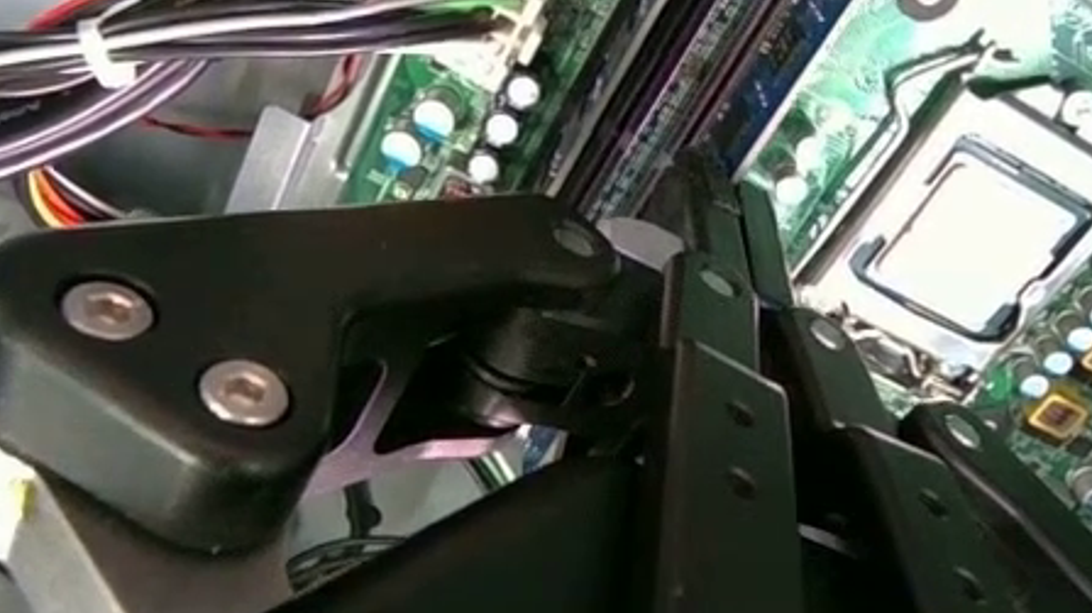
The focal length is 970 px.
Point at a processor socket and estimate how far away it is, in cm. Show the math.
Pixel: (971, 225)
Edges: (882, 331), (1057, 127)
Size in the image = √((1057 - 882)² + (331 - 127)²) = 269 px
Physical size ≈ 5.4 cm
Distance from the camera = focal length × physical size / size in the image = 970 × 5.4 / 269 = 19.5 cm
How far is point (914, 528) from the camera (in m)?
0.091
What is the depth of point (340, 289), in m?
0.091
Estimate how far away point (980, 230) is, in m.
0.197
